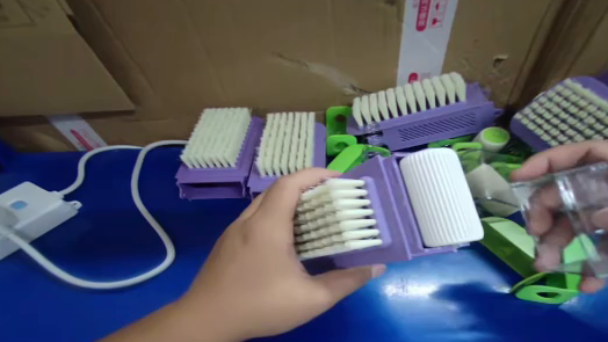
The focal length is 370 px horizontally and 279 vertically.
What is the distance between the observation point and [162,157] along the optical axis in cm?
46.8

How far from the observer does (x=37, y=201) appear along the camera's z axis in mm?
379

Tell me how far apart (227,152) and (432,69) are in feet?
0.774

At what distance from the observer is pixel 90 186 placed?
0.440m

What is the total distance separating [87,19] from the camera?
388 mm

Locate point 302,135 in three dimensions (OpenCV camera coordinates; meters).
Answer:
(-0.001, -0.043, 0.378)

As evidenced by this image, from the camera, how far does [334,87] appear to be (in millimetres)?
428

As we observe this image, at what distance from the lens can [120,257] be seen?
36.1 cm

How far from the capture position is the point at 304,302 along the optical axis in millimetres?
187

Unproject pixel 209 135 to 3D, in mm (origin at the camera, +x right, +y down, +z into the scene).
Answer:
(-92, -43, 387)

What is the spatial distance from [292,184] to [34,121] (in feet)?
1.363

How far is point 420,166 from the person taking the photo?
0.596 feet

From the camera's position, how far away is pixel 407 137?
1.293ft

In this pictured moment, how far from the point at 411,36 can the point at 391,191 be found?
0.272 metres

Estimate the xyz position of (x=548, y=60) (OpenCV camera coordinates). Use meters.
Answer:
(0.239, -0.138, 0.389)
